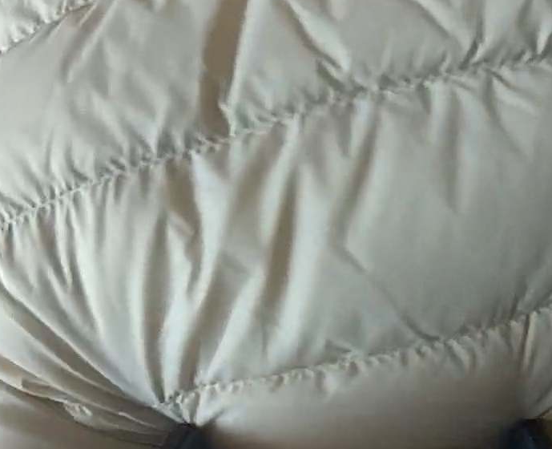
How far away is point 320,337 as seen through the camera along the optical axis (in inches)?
3.70

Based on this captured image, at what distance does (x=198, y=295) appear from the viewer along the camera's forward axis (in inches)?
3.78

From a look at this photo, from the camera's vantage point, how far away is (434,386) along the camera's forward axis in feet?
0.307

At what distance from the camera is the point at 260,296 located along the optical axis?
9.4 cm

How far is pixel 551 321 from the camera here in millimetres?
89

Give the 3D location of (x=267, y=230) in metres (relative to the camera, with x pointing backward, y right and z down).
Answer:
(-0.093, -0.002, 0.001)

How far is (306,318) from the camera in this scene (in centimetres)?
9.4

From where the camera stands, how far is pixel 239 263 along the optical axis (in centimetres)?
9.4

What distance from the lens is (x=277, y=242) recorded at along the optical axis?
0.305 feet

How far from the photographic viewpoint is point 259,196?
94mm
